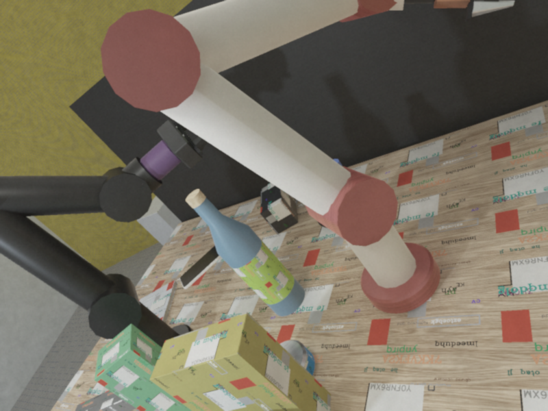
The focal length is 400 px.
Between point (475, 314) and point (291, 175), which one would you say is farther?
point (475, 314)

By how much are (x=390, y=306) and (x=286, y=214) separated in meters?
0.427

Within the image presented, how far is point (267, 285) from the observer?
74.1cm

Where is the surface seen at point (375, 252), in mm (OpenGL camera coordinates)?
(150, -69, -591)

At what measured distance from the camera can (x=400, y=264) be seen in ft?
1.999

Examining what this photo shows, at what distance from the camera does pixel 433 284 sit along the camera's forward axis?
61.4cm

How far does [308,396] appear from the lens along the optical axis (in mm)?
545

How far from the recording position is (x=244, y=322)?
0.493 m

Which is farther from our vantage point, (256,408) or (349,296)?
(349,296)

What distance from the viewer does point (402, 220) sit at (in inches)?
30.95

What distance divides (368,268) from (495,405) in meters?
0.238

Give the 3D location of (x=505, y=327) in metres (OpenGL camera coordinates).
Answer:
(0.301, -0.158, -0.519)

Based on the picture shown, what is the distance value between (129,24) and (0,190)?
0.454 m

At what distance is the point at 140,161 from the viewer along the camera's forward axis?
800mm

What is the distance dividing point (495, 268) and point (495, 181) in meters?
0.199

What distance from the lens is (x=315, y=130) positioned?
1.052 metres

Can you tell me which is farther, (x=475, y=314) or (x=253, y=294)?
(x=253, y=294)
